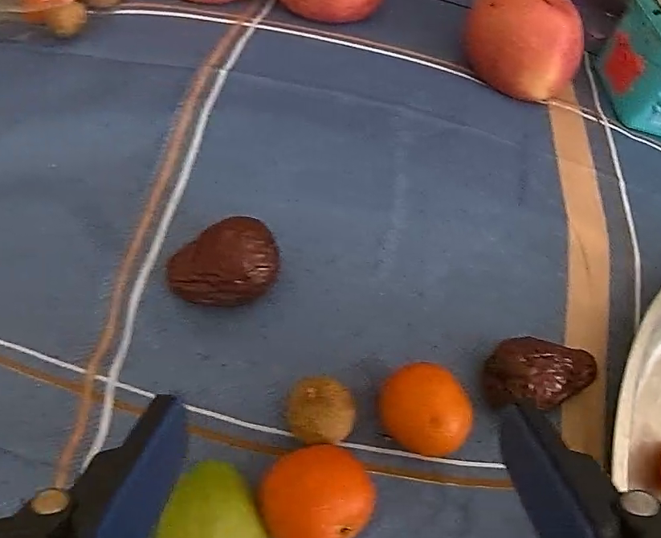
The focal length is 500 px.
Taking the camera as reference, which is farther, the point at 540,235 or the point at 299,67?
the point at 299,67

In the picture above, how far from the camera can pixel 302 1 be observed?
0.878ft

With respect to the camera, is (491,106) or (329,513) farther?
(491,106)

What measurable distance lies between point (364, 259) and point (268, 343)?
2.20 inches

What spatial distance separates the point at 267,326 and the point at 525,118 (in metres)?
0.194

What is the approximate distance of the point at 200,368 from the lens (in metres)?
0.186

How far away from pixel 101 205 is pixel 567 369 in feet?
0.709

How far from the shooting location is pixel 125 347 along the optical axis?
0.608ft

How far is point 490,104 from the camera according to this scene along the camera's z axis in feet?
0.881

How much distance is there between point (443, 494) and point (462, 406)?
4.3 cm

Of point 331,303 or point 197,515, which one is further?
point 331,303

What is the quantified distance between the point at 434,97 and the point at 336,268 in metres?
0.124

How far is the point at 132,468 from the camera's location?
0.079 m

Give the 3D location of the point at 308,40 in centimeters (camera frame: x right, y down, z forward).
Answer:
(-1.3, -13.6, 27.3)

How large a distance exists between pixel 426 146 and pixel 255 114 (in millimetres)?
90

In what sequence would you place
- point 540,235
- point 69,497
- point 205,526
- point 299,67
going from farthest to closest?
1. point 299,67
2. point 540,235
3. point 205,526
4. point 69,497

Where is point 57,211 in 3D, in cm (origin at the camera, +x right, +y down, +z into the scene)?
(-12.9, -2.7, 20.6)

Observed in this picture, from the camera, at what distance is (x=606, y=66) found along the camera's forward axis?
0.298m

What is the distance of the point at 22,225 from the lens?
0.201 meters

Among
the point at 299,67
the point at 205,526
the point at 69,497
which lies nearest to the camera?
the point at 69,497

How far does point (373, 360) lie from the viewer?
197mm

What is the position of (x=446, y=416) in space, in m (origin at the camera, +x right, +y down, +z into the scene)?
(0.040, 0.051, 0.161)

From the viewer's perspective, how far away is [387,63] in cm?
27.2
